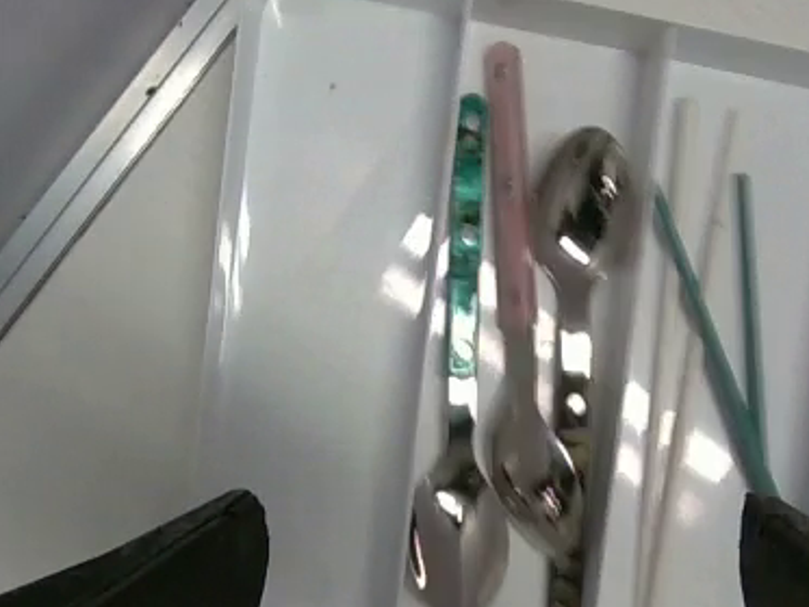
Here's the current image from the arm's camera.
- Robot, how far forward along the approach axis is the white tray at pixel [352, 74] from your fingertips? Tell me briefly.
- That'd be 24.6 cm.
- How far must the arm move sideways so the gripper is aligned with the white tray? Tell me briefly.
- I'd say 6.9 cm to the left.
